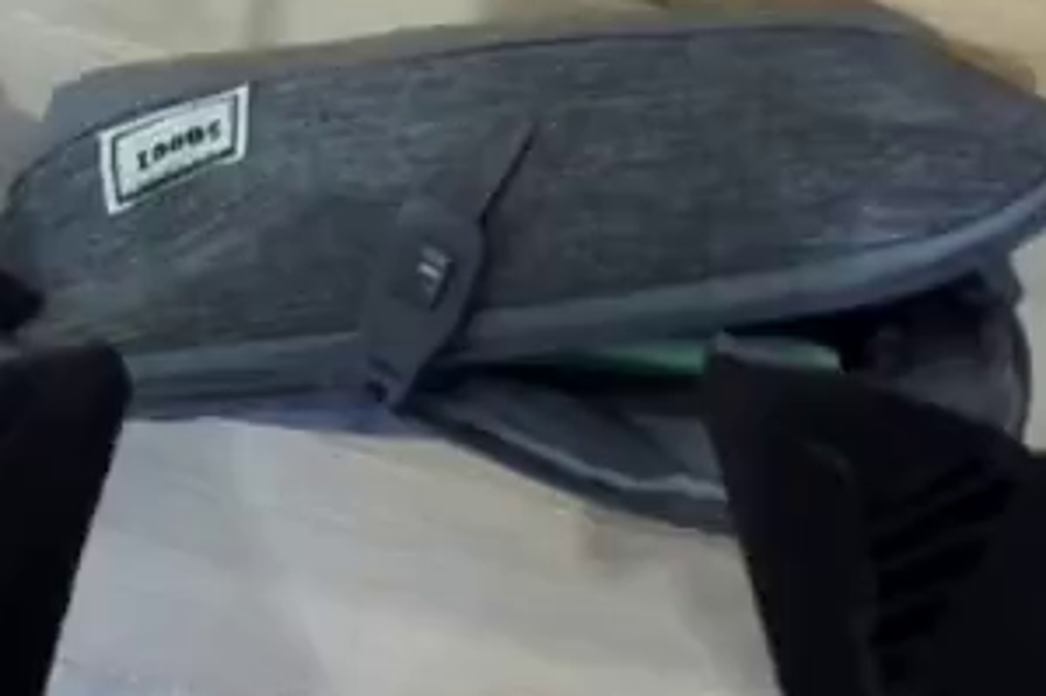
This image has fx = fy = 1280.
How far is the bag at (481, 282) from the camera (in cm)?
25.2
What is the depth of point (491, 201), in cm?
24.7
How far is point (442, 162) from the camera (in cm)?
25.2
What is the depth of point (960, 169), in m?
0.235
